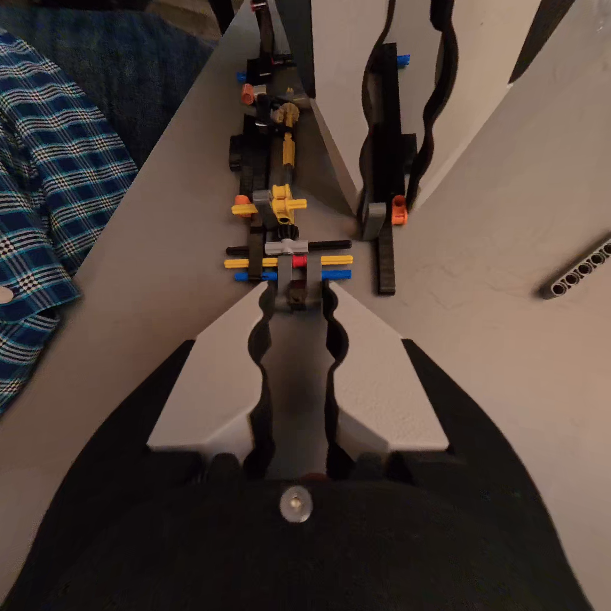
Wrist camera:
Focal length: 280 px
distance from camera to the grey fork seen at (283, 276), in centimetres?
approximately 15.3 cm
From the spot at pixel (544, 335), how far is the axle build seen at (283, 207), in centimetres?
approximately 14.8 cm
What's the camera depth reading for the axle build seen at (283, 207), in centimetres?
approximately 14.4 cm
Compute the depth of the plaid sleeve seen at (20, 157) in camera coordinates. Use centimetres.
approximately 19.0 cm
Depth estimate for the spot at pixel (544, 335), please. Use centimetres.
approximately 14.5 cm
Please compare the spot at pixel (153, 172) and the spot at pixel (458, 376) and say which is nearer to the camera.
the spot at pixel (458, 376)
